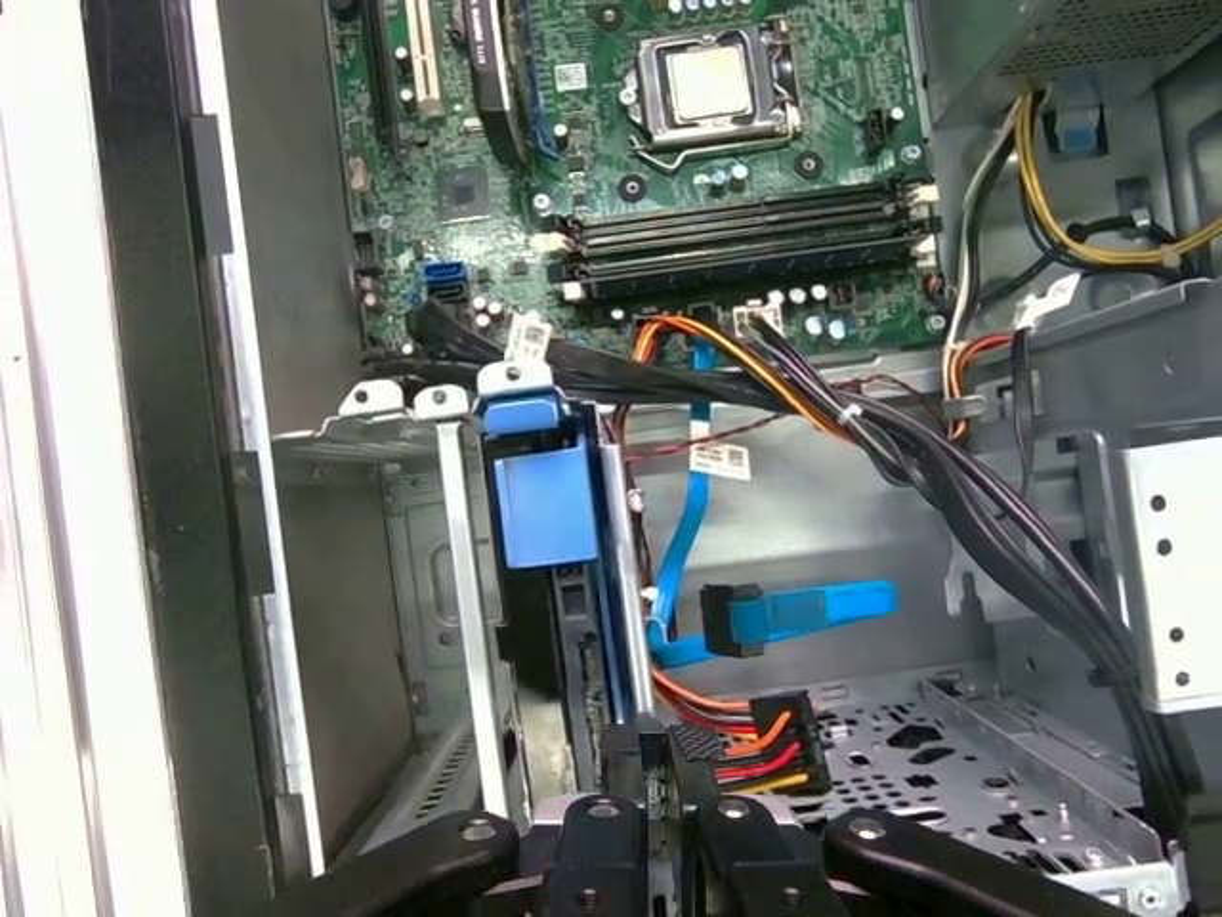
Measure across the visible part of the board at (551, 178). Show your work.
True span ~ 23.0 cm
Opposite edges: (346, 178), (890, 178)
Span in the image = 890 - 346 = 544 px
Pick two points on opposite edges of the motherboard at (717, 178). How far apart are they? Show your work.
True span ~ 24.4 cm
Opposite edges: (346, 178), (928, 178)
Span in the image = 928 - 346 = 582 px
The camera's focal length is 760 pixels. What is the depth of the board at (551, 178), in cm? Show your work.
Distance = focal length * true span / span in the image = 760 * 23.0 / 544 = 32.1 cm
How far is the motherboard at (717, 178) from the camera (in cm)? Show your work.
Distance = focal length * true span / span in the image = 760 * 24.4 / 582 = 31.9 cm
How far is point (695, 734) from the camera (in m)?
0.155
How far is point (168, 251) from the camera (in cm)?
16.2
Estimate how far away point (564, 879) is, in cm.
9.3
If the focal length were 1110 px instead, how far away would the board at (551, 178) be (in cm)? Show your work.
Distance = focal length * true span / span in the image = 1110 * 23.0 / 544 = 46.9 cm
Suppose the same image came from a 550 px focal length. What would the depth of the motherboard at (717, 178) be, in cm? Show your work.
Distance = focal length * true span / span in the image = 550 * 24.4 / 582 = 23.1 cm
